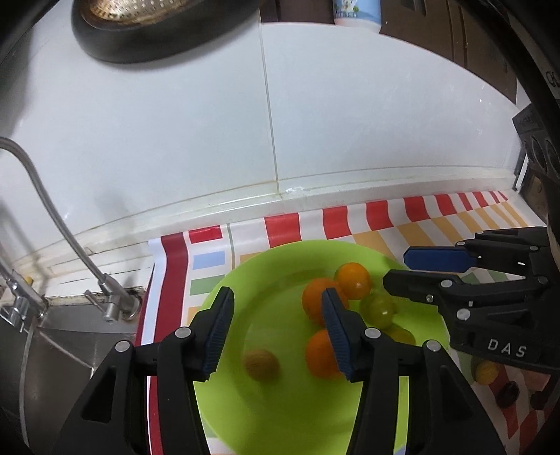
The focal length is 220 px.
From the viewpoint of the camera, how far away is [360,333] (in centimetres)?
7.8

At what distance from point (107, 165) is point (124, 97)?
0.08m

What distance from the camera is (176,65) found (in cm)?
13.9

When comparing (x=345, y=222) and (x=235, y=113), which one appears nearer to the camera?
(x=235, y=113)

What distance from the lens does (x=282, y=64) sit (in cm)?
15.9

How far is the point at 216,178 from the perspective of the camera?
233 mm

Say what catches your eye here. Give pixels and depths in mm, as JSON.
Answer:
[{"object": "plate", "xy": [280, 403], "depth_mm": 125}, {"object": "blurred brown fruit", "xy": [261, 364], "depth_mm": 144}]

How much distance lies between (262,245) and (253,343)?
0.401 ft

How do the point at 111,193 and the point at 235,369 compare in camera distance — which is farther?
the point at 111,193

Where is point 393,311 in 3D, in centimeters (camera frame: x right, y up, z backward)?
(10.0, -6.4, -15.8)

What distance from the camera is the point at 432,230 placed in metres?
0.25

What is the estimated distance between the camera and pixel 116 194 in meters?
0.21

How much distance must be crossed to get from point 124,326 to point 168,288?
8.2 cm

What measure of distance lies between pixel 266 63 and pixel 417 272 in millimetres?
217

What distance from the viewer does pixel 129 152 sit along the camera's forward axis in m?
0.18

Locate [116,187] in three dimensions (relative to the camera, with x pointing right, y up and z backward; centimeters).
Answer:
(-19.9, 6.2, -20.6)

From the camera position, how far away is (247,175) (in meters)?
0.24

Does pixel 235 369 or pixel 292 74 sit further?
pixel 292 74
